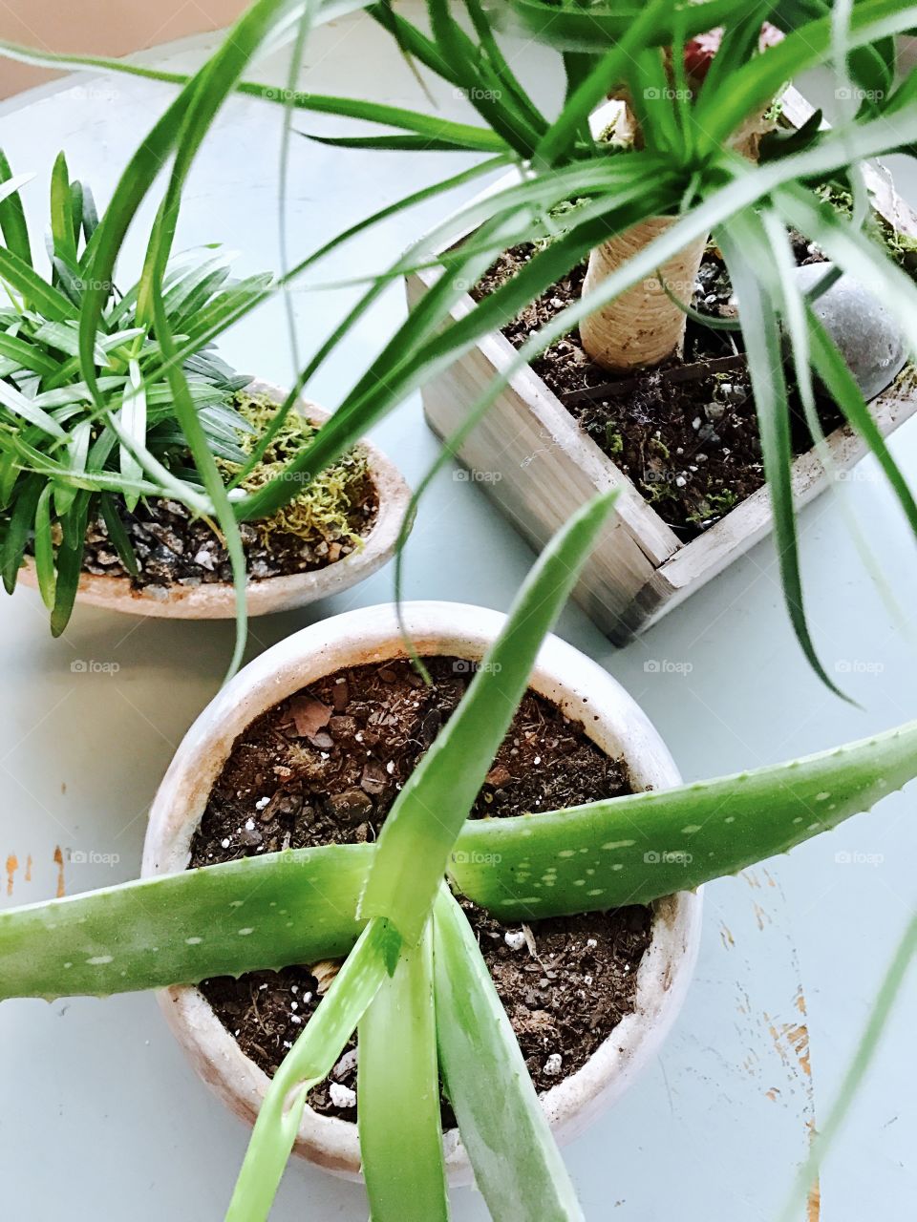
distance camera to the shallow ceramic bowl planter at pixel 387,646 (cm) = 63.2
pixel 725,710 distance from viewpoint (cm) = 74.6
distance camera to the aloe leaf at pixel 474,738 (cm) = 46.0
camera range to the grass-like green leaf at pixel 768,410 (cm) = 44.3
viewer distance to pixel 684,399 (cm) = 68.4
